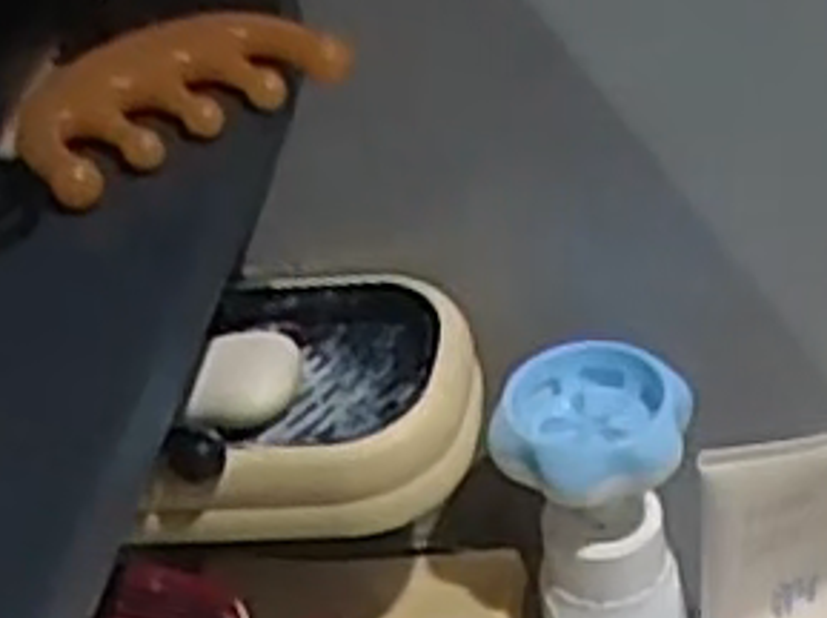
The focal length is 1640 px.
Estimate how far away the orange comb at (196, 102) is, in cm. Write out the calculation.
Edges: (40, 186), (333, 36)
True span ~ 9.6 cm
Span in pixels = sqrt((333 - 40)**2 + (186 - 36)**2) = 329 px
Depth = focal length * true span / span in pixels = 1640 * 9.6 / 329 = 47.9 cm
